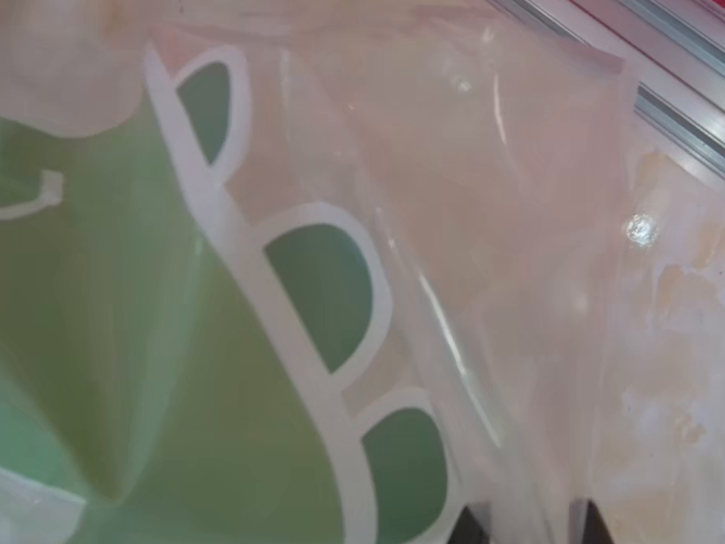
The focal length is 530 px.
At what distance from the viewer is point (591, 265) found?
0.171 m

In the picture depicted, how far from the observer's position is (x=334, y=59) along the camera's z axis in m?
0.209

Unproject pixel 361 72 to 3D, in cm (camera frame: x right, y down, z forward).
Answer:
(0.1, -7.0, 20.5)

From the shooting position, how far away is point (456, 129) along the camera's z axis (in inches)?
7.51

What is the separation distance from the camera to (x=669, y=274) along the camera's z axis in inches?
6.17

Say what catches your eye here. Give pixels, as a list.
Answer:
- emptied zip-top bag [170, 307]

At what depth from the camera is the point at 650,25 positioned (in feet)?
0.609

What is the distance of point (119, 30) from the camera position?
0.830 feet

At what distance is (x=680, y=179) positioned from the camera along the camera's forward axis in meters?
0.156

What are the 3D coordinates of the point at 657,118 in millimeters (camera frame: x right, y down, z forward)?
(106, -52, 172)

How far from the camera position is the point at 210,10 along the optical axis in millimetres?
234
